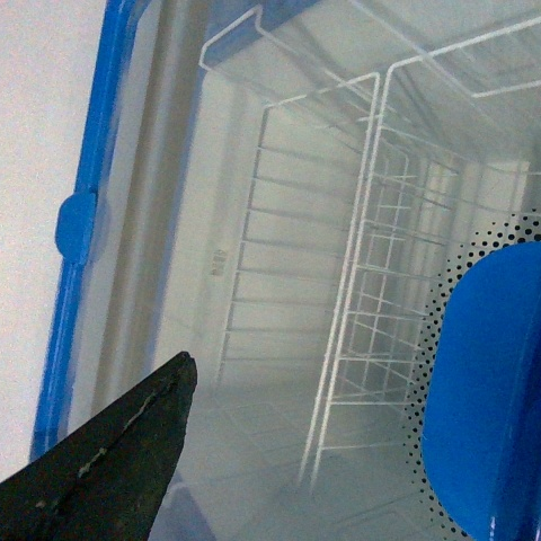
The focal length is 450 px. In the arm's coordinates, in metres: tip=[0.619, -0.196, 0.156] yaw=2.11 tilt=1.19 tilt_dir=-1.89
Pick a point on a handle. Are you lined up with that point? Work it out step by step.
Handle: at (502, 382)
Spot straight below the gripper: (468, 376)
Offset right in the picture ≈ 0.011 m
Offset up in the picture ≈ -0.002 m
Picture right, in the arm's axes = (cos(yaw), sin(yaw)) = (cos(2.11), sin(2.11)) = (-0.513, 0.858)
Picture up, in the arm's axes = (-sin(yaw), cos(yaw)) = (-0.858, -0.513)
Move = offset right × picture right + offset up × picture up = 0.011 × (-0.513, 0.858) + (-0.002) × (-0.858, -0.513) = (-0.004, 0.010) m
Target = tip + move = (0.619, -0.196) + (-0.004, 0.010) = (0.615, -0.186) m
Length of the move = √((-0.004)² + 0.010²) = 0.011 m
Lined up (within 0.02 m)? 0.011 < 0.02, so yes
